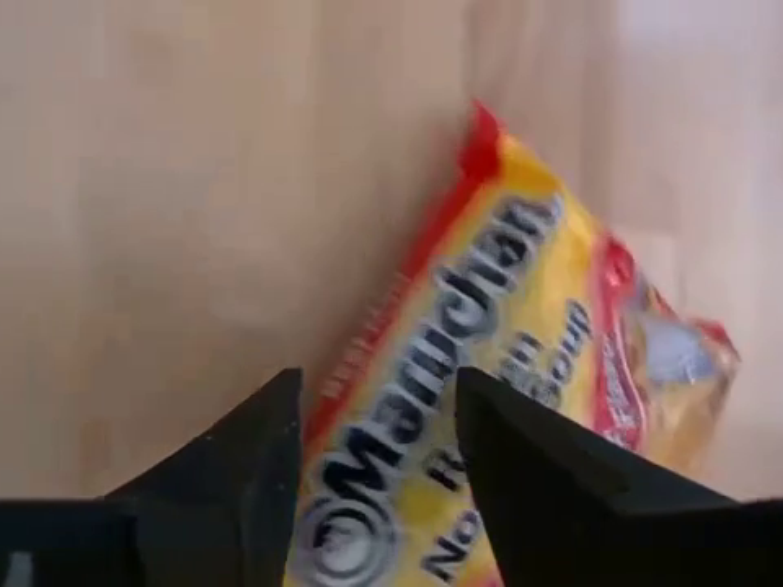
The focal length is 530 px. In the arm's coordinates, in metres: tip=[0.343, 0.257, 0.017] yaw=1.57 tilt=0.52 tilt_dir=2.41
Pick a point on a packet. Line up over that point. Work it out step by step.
Packet: at (486, 310)
Where the gripper would land: (383, 385)
Offset right in the image: about 0.023 m
Offset up in the image: about 0.016 m
Image right, in the arm's axes = (cos(yaw), sin(yaw)) = (cos(1.57), sin(1.57)) = (0.001, 1.000)
Image up, in the arm's axes = (-sin(yaw), cos(yaw)) = (-1.000, 0.001)
Move = offset right * image right + offset up * image up = 0.023 * (0.001, 1.000) + 0.016 * (-1.000, 0.001) = (-0.016, 0.023) m
Target = tip + move = (0.343, 0.257) + (-0.016, 0.023) = (0.327, 0.280) m
Length of the move = sqrt((-0.016)^2 + 0.023^2) = 0.028 m
Lined up to begin with (within 0.02 m)? 0.028 >= 0.02, so no
